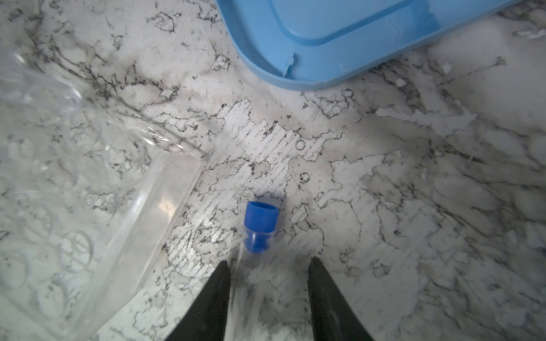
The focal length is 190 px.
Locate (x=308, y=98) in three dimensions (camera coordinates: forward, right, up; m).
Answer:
(0.099, 0.023, 0.032)

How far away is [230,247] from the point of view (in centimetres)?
10.0

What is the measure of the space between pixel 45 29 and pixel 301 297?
0.651 feet

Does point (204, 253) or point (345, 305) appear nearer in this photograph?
point (345, 305)

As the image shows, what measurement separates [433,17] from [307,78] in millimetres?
60

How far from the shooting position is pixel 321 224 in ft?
0.320

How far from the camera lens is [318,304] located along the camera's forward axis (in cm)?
7.8

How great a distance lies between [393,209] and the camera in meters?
0.096

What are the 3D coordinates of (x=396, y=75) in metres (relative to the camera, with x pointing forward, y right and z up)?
(0.097, 0.067, 0.042)

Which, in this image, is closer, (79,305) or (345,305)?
(345,305)

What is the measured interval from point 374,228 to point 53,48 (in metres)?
0.199

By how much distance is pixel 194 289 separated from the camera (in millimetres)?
101

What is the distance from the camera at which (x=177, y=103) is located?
4.07 inches

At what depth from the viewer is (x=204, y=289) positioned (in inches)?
2.90

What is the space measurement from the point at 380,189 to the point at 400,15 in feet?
0.259

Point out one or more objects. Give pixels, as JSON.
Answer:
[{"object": "clear plastic rack", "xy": [88, 224]}, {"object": "slim clear tube", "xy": [256, 233]}]

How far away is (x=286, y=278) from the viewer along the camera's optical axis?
0.322ft
